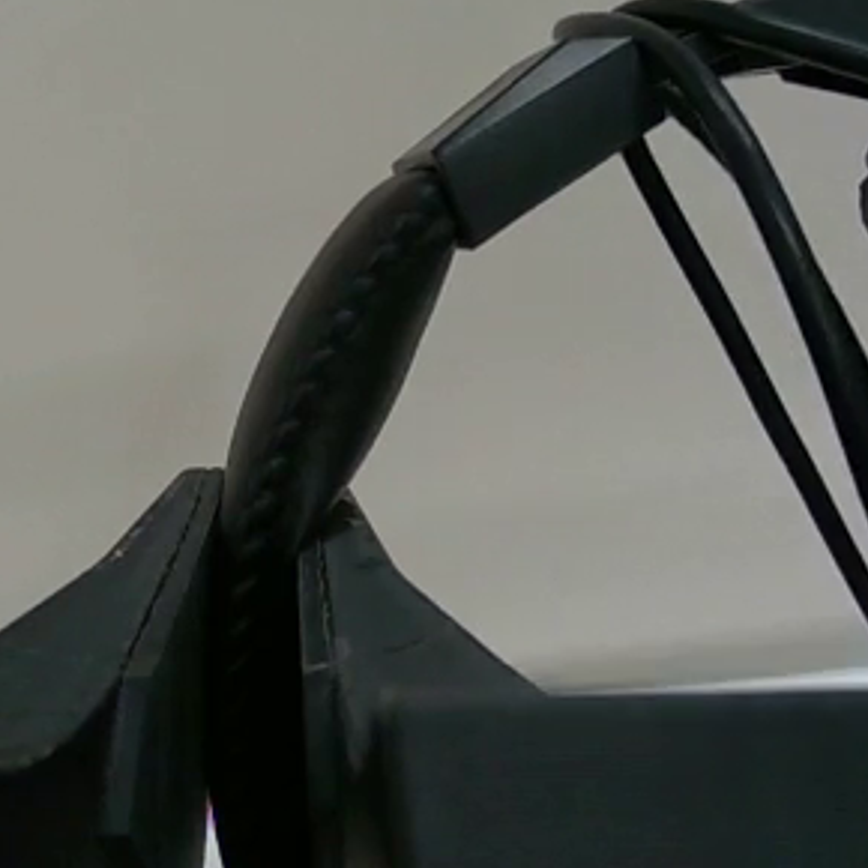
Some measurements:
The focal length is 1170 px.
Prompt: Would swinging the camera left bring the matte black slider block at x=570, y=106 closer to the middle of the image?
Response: No

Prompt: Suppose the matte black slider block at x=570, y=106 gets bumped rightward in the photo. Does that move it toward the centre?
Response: No

